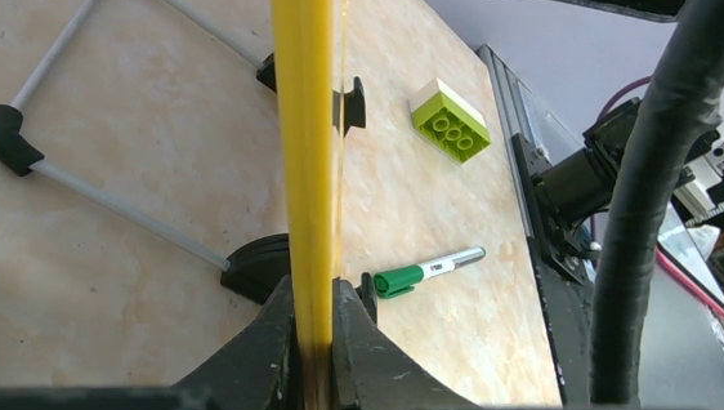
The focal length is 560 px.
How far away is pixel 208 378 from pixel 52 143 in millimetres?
158

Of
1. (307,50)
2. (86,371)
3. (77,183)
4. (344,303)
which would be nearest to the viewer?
(307,50)

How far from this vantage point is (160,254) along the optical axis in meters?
0.209

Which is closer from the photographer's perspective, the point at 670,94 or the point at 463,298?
the point at 670,94

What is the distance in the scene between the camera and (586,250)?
58.2 cm

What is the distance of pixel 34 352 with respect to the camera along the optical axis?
155mm

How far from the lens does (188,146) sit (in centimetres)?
25.4

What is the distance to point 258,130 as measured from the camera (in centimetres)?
30.2

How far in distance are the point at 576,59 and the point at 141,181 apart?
75.7cm

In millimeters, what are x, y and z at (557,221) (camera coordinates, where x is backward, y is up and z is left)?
(-569, -16, -192)

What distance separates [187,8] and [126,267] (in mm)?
177

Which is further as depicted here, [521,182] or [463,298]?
[521,182]

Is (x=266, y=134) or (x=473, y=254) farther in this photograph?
(x=473, y=254)

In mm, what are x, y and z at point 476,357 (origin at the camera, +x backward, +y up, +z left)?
(-343, -93, -68)

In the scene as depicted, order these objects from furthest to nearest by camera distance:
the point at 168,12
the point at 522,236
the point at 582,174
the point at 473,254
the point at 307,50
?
the point at 582,174
the point at 522,236
the point at 473,254
the point at 168,12
the point at 307,50

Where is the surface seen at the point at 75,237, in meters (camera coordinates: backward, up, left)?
(-0.185, -0.011, 0.100)

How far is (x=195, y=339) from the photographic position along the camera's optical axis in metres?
0.200

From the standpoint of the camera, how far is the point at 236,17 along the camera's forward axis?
1.143ft

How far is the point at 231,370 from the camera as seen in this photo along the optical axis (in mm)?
85

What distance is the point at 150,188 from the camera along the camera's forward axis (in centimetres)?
22.2

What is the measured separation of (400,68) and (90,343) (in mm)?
405

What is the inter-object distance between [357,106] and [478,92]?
34.8 centimetres

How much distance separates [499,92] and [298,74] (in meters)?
0.712
